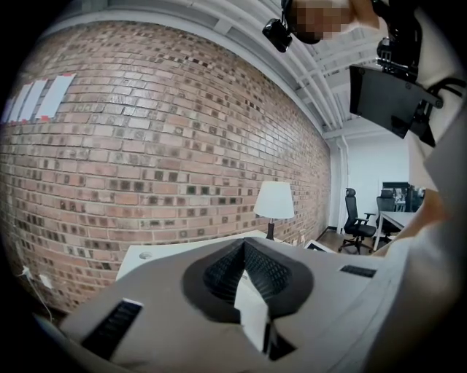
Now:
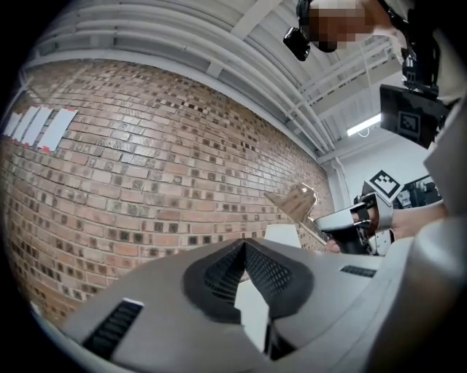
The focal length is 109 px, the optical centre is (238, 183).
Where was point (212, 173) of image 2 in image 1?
[214, 127]
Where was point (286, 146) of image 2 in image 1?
[293, 113]
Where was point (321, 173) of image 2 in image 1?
[324, 149]
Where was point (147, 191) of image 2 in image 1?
[148, 142]
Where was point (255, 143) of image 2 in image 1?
[260, 104]
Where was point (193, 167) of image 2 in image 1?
[194, 120]
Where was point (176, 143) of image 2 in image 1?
[178, 96]
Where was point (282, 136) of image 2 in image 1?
[290, 102]
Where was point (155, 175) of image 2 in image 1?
[156, 126]
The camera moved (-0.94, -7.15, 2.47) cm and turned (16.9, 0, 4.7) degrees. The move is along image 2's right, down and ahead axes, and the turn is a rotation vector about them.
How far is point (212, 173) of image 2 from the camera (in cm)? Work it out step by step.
In image 1: (214, 127)
Lens distortion: too large to triangulate
Depth ~ 65.1 cm
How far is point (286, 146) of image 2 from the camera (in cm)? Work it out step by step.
In image 1: (293, 113)
Lens distortion: too large to triangulate
Depth ~ 135.7 cm
